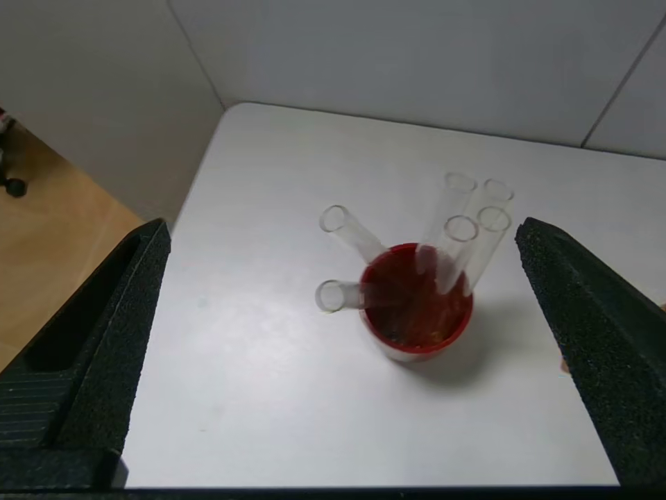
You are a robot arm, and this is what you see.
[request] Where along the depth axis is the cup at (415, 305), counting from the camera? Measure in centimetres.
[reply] 36.1
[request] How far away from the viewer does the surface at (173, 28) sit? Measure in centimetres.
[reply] 44.8
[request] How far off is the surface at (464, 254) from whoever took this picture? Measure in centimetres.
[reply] 28.2
